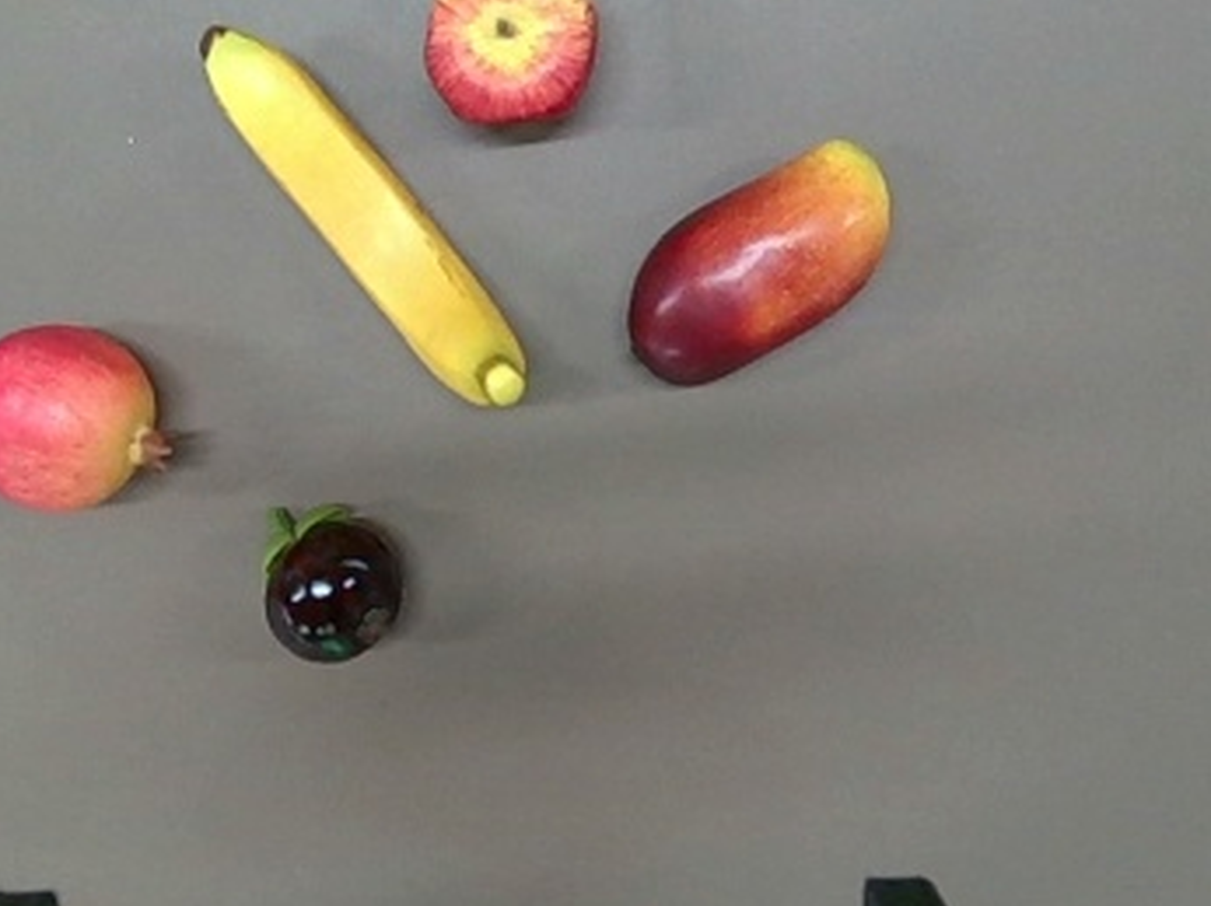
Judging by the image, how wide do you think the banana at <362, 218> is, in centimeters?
4.0 cm.
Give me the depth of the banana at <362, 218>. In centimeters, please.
54.7 cm.
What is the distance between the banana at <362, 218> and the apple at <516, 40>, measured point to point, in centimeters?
9.7 cm.
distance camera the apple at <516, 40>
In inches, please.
20.0 in.
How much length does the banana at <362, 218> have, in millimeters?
189 mm.
